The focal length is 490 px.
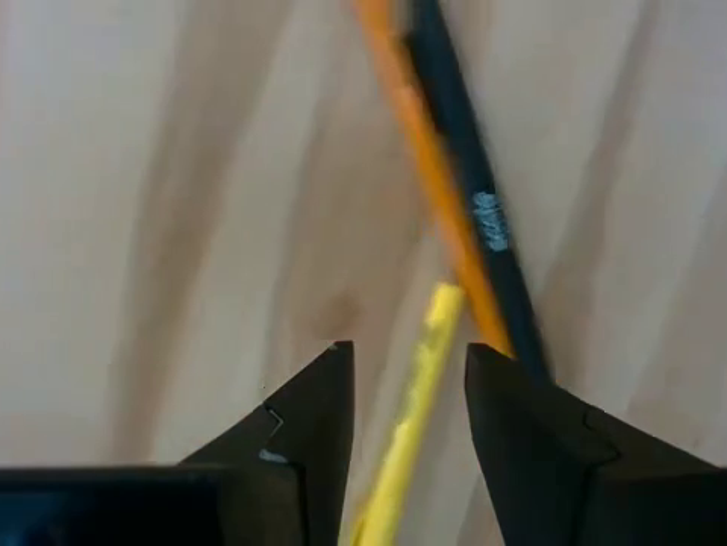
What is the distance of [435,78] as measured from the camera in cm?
15.0

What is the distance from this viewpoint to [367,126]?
161 mm

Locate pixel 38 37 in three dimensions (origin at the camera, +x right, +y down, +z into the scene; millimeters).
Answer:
(-96, -69, 144)

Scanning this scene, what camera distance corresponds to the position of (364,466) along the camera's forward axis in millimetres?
182

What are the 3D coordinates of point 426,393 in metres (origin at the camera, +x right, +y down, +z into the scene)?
(0.023, 0.044, 0.177)

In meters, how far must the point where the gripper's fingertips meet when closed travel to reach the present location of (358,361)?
0.067

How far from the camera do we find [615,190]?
0.176 m

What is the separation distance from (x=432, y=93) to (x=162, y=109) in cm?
8.4

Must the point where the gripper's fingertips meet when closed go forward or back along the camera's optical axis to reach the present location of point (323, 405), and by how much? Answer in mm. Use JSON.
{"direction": "back", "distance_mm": 35}

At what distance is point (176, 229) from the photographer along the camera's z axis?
0.159 metres

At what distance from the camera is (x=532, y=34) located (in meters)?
0.162

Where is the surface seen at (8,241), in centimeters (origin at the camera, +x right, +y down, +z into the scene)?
(-11.1, -1.0, 15.3)

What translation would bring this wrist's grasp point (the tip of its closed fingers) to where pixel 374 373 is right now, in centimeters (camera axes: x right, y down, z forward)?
(-0.7, 1.6, 6.7)

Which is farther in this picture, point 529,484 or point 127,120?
point 127,120

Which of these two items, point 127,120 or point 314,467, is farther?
point 127,120

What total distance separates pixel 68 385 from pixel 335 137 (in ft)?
0.398

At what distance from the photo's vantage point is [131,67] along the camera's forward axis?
0.149 metres

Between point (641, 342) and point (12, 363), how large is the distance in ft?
0.738

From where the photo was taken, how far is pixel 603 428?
0.218 ft

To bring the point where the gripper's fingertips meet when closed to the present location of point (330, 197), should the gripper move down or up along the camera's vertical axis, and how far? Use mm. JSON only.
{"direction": "up", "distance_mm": 45}

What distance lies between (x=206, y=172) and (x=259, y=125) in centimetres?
2.3

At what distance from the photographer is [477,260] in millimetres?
164

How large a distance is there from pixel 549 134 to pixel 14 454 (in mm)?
213

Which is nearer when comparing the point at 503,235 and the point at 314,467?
the point at 314,467

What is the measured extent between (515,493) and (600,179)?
0.133m
